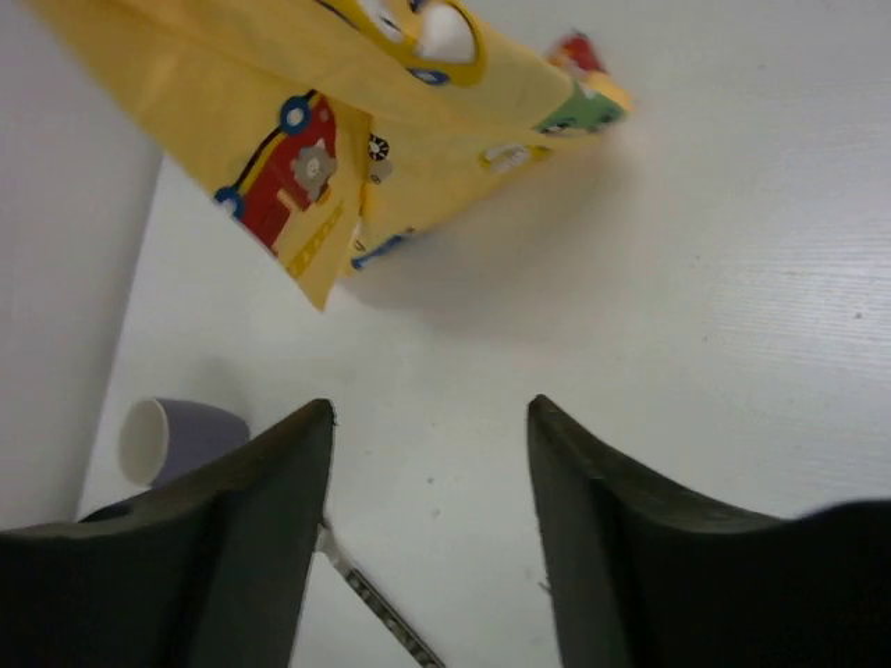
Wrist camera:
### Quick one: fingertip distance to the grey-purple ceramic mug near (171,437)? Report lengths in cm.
About 42.8 cm straight-line.

